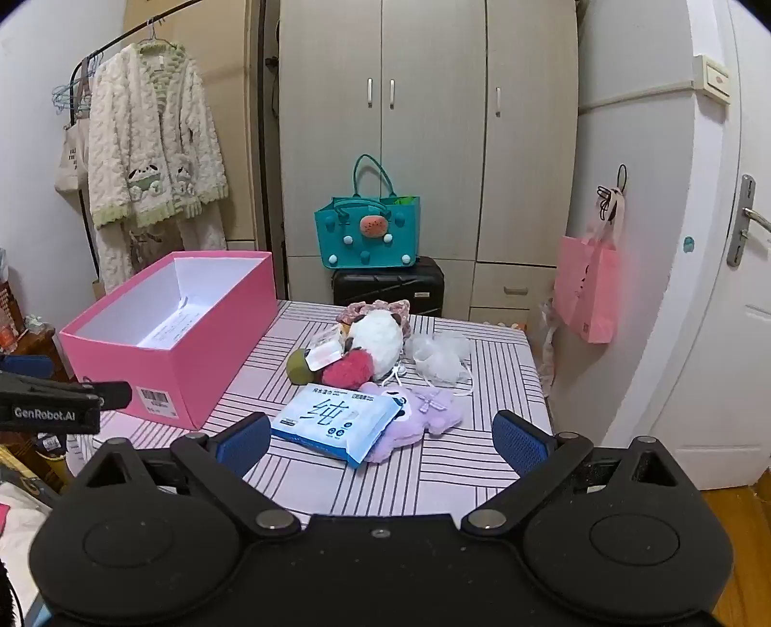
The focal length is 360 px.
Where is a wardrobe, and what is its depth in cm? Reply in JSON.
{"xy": [461, 94], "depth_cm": 97.7}
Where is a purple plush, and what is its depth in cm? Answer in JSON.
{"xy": [427, 408], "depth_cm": 35.9}
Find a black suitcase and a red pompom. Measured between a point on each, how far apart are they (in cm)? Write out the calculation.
Black suitcase: at (418, 284), depth ≈ 110.2 cm
Red pompom: at (349, 373), depth ≈ 38.9 cm
Offset across the image ≈ 25.1 cm
Depth offset = 110.2 - 38.9 = 71.3 cm
Total distance = sqrt(offset across the image^2 + depth offset^2) = sqrt(25.1^2 + 71.3^2) = 75.6 cm
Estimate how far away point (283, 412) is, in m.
0.37
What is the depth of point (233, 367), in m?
0.44
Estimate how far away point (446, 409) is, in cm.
36.1
